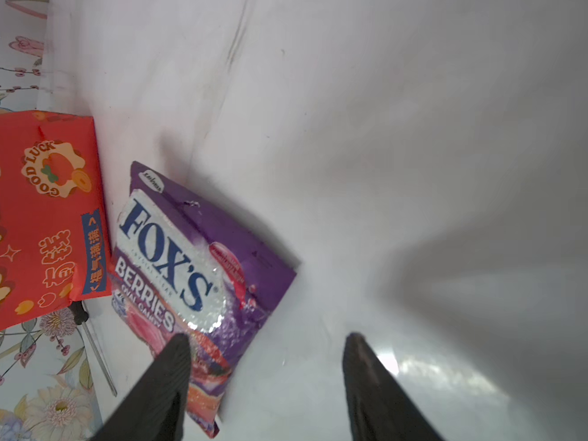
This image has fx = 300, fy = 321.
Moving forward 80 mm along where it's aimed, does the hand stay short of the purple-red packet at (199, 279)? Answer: nope
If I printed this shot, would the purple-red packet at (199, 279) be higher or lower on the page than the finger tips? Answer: higher
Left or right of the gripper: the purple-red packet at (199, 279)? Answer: left
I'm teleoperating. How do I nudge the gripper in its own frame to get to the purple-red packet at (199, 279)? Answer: left by 30 mm, then down by 20 mm, then forward by 50 mm
